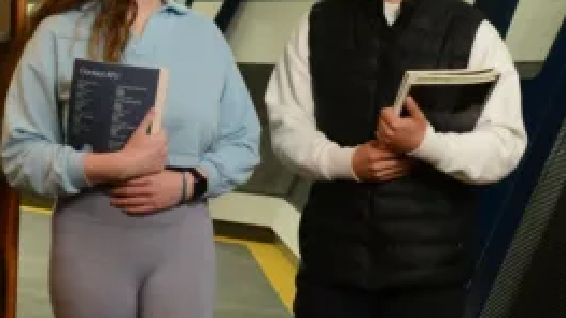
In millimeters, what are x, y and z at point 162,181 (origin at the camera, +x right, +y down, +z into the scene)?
(-238, 45, 2730)

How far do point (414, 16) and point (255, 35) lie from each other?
6.86 metres

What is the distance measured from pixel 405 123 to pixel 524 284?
1455 millimetres

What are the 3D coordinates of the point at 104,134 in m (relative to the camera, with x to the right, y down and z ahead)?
(-0.35, -0.05, 2.73)

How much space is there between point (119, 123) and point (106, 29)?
0.70ft

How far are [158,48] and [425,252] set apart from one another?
27.6 inches

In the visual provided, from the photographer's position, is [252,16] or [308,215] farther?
[252,16]

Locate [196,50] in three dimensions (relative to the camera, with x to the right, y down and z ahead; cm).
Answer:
(-18, -23, 290)

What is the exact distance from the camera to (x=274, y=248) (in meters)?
9.22

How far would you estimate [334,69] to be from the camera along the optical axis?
3.06 metres

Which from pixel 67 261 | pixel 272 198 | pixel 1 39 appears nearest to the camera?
pixel 67 261

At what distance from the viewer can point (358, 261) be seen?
294 cm

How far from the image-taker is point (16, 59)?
3.41 metres

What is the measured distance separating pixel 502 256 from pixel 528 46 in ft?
2.90

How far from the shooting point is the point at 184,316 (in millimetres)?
2768

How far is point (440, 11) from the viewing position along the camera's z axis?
3.02 m

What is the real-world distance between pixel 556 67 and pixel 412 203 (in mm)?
1409

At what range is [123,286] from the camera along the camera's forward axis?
274cm

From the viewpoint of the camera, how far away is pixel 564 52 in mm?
4202

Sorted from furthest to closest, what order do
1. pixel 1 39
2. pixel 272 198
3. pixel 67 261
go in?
pixel 272 198 > pixel 1 39 > pixel 67 261

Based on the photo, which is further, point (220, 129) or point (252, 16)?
point (252, 16)

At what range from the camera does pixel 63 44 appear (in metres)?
2.82
